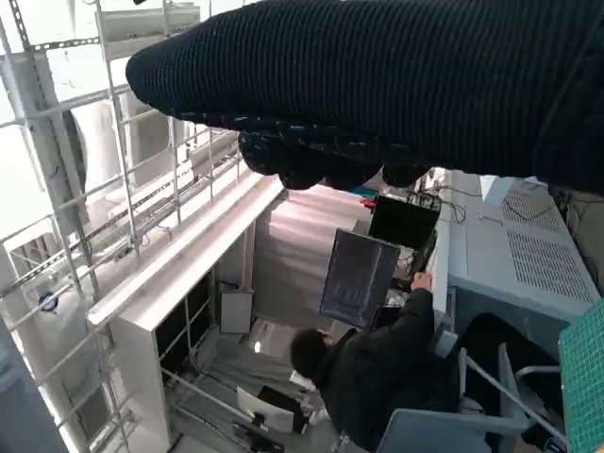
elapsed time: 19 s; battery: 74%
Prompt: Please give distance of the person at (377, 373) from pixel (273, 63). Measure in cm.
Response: 129.0 cm

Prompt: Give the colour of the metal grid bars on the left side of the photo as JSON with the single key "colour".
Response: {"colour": "white"}

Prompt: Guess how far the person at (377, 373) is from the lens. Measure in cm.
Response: 122.4 cm

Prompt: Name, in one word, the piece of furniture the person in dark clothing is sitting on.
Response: Chair

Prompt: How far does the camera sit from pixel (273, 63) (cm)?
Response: 6.6 cm

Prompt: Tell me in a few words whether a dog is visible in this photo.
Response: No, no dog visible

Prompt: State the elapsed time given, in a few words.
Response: 19 s

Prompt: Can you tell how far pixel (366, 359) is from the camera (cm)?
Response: 124.6 cm

